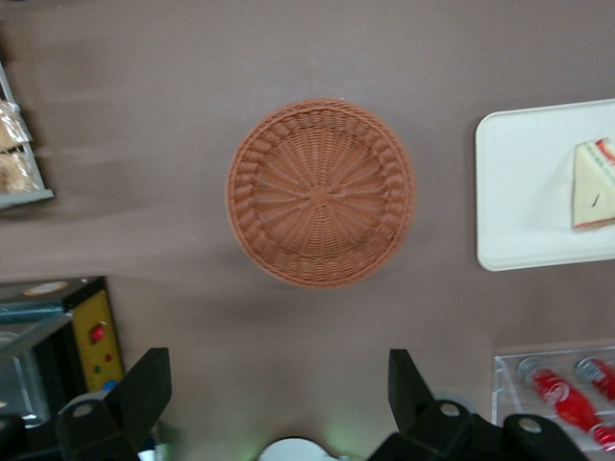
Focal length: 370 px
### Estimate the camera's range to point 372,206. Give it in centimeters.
Approx. 62.0 centimeters

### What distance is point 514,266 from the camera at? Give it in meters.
Approx. 0.652 meters

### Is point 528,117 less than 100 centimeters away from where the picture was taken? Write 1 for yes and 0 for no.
1

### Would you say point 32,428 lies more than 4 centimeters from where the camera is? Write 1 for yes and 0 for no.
1

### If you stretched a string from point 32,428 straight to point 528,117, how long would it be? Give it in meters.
Approx. 0.700 meters

